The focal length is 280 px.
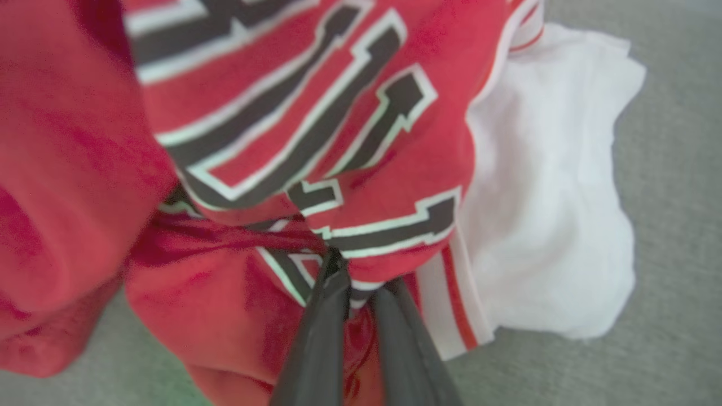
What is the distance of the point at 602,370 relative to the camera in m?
0.092

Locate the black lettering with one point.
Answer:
[305, 129]

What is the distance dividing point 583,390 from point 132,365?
0.547 feet

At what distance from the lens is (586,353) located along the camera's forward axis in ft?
0.310

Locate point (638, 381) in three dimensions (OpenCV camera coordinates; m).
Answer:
(0.099, 0.066, 0.091)

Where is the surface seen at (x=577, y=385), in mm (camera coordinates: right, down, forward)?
(76, 66, 91)

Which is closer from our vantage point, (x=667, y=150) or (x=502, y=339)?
(x=502, y=339)

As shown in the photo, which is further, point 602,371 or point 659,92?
point 659,92

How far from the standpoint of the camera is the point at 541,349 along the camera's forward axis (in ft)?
0.314

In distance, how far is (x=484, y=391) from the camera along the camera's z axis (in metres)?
0.093

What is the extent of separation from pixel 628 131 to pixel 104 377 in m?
0.253

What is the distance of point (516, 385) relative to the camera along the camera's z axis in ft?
0.304

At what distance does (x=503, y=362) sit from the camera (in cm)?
9.5

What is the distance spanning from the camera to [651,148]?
0.123m

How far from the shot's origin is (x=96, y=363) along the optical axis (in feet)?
0.348

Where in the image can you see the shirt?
(395, 141)

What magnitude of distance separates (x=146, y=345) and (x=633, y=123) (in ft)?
0.780
